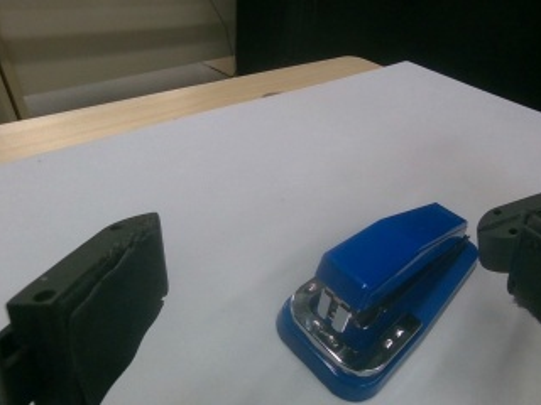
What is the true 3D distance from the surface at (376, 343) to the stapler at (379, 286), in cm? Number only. 4.0
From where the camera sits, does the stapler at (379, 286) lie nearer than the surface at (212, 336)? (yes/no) yes
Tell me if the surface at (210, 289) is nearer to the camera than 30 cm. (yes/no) yes
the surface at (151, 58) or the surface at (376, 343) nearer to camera surface at (376, 343)
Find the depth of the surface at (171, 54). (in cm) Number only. 157.0
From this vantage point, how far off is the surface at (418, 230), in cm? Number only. 16.6
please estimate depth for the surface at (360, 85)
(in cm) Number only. 44.8
